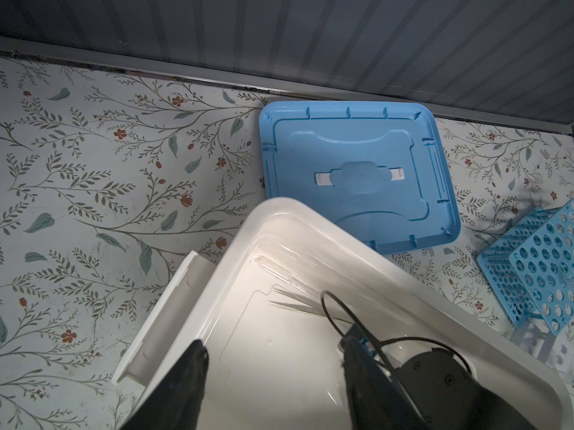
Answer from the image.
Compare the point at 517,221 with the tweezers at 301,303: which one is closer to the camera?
The tweezers at 301,303 is closer to the camera.
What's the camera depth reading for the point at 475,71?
44.6 centimeters from the camera.
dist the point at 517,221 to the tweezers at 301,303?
The distance is about 45.7 centimeters.
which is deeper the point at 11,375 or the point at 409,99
That would be the point at 409,99.
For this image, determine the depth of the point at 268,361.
Close to 32.5 centimeters.
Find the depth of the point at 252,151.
37.6 centimeters or so.
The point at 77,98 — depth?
About 32.2 centimeters from the camera.
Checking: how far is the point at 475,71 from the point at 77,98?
Roughly 64.4 centimeters.
